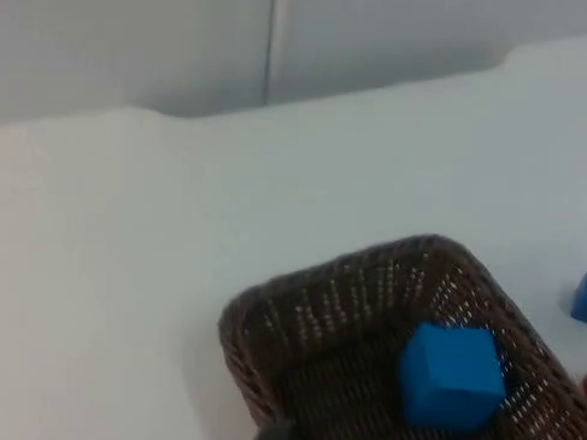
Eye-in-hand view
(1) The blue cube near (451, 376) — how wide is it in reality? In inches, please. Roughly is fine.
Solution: 3in
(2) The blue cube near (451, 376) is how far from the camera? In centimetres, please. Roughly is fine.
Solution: 46cm
